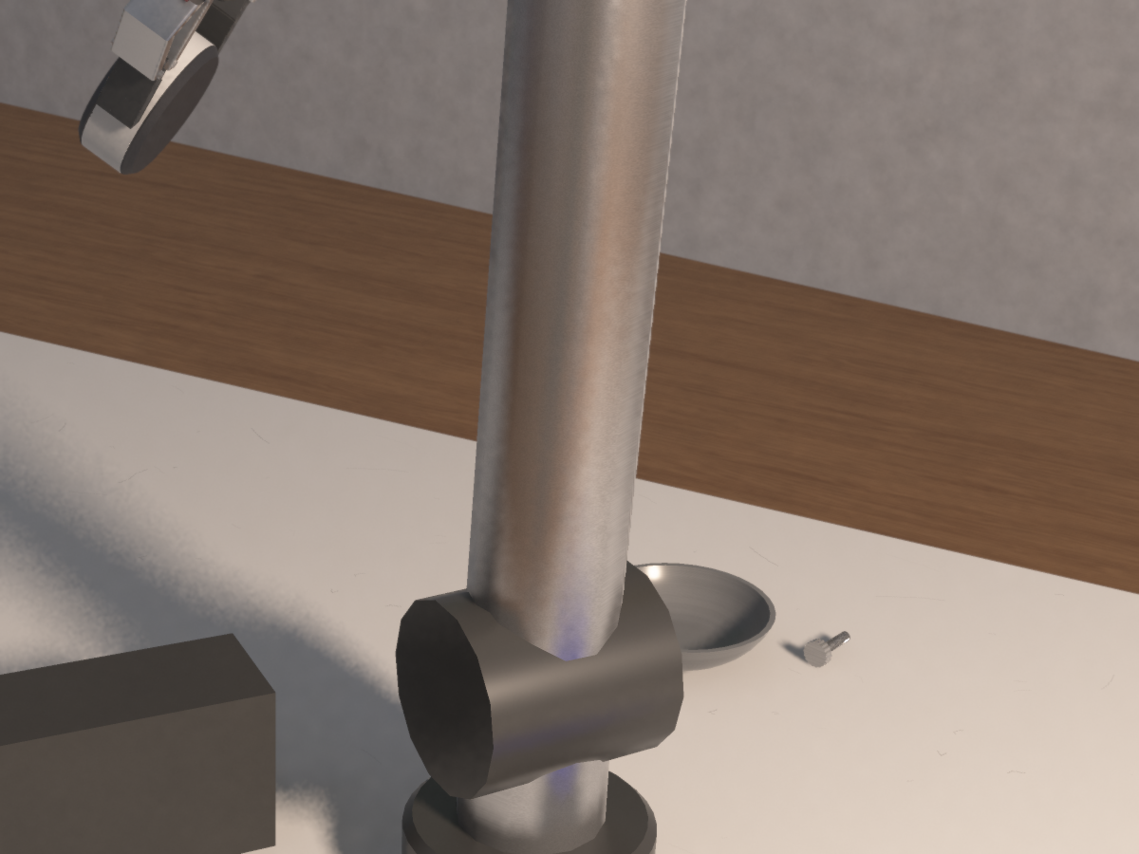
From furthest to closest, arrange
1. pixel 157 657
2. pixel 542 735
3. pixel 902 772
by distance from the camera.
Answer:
pixel 902 772 > pixel 157 657 > pixel 542 735

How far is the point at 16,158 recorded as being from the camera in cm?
461.8

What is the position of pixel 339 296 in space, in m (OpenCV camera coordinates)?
(-0.426, -0.242, 3.886)

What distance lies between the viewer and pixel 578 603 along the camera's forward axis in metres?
0.812

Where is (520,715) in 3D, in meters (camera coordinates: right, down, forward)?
(-0.019, 0.112, 0.810)

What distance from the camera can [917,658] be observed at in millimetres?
1104

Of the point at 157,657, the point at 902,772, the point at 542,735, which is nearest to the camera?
the point at 542,735

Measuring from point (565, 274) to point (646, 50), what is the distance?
85 mm

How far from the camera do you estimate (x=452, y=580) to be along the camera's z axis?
1.159 metres

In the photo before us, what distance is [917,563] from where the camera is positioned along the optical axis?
1.211 m

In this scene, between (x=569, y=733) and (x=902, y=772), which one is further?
(x=902, y=772)

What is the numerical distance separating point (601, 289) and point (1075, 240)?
3.172 meters

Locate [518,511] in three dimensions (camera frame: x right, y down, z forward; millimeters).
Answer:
(-19, 32, 796)

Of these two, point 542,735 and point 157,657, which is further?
point 157,657

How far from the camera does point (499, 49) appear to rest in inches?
168.83

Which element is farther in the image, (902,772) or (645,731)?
(902,772)

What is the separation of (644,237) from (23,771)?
0.333 m

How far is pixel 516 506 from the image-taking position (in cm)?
79.6

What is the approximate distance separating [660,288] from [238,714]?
3.185 m

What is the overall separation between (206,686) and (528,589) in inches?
6.50

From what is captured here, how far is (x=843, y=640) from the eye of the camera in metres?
1.101

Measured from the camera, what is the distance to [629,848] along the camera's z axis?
0.864 meters

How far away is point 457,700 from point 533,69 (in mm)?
253
